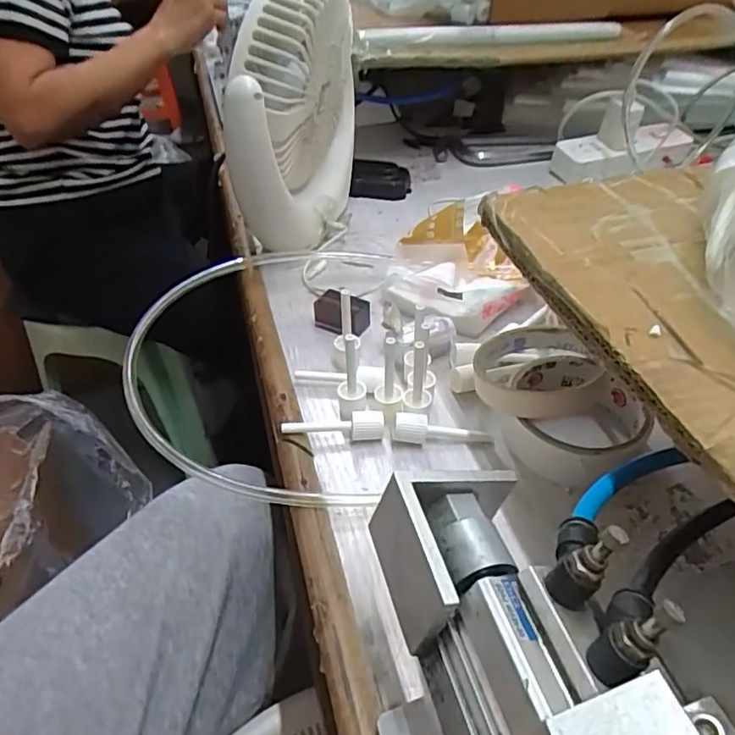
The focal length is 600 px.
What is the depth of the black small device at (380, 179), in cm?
64.3
